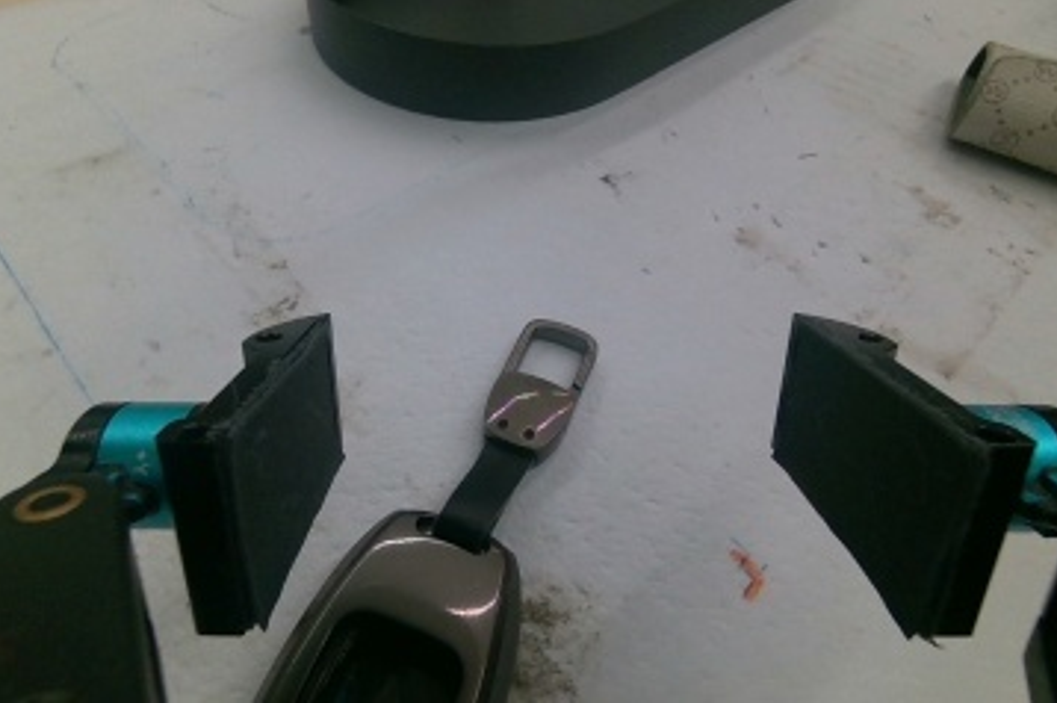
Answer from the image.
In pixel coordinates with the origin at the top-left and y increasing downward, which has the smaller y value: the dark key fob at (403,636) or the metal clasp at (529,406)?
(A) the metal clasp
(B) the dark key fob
(A) the metal clasp
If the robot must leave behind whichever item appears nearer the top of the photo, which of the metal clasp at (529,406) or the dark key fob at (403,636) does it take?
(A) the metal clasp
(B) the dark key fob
(B) the dark key fob
